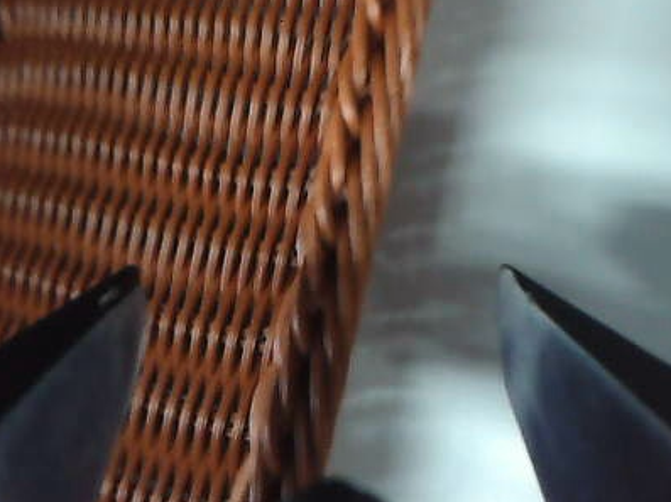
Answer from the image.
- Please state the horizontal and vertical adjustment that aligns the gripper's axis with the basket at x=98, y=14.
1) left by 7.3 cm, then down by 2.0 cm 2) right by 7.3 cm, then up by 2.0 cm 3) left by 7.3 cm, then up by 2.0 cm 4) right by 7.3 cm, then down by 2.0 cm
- 3)
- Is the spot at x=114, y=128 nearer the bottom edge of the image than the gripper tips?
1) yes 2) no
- 2)
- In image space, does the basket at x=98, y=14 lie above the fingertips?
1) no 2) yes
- 2)
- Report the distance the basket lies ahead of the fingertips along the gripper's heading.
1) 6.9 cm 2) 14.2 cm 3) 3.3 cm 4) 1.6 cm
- 2)
